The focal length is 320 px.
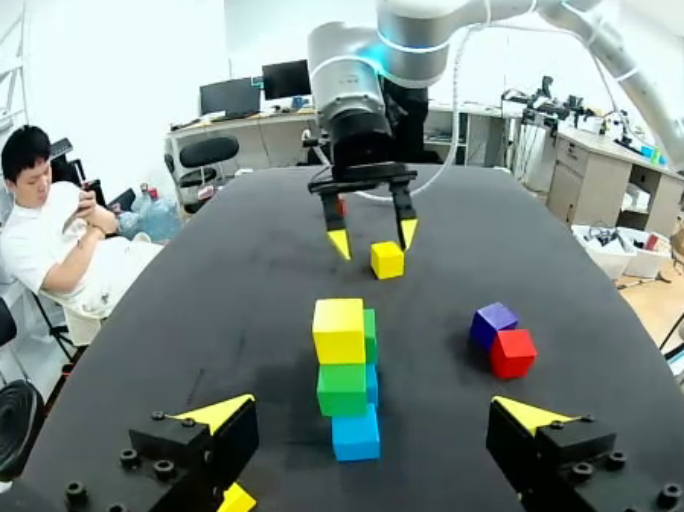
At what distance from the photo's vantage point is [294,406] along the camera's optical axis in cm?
23.6

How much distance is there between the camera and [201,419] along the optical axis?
80 mm

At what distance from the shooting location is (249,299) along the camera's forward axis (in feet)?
1.168

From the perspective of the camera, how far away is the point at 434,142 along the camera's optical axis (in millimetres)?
2616

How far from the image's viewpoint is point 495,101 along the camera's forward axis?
254.1 cm

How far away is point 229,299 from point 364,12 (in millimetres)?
3274

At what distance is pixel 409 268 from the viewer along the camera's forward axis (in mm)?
387

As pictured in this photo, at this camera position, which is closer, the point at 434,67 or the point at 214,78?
the point at 434,67

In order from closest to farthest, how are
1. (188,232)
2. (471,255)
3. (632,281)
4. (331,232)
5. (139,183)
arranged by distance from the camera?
1. (331,232)
2. (471,255)
3. (188,232)
4. (632,281)
5. (139,183)

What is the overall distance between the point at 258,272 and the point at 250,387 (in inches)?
7.00

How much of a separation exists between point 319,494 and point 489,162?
3085 millimetres

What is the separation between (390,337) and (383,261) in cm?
9.8

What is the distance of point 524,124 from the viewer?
212.9 cm

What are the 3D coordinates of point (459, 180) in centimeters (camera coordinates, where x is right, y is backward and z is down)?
(25.1, -65.3, -16.8)

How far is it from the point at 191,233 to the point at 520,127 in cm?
261.7

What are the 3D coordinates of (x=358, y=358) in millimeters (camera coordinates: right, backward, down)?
(10, -190, 63)

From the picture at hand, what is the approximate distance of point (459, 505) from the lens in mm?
153

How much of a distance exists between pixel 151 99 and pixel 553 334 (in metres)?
3.075

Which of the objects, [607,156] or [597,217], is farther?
[597,217]

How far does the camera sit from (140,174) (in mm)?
2214

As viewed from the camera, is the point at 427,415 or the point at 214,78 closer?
the point at 427,415

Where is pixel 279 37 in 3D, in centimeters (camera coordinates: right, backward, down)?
(-68.7, -269.9, -225.0)

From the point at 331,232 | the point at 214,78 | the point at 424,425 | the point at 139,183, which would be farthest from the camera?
the point at 214,78
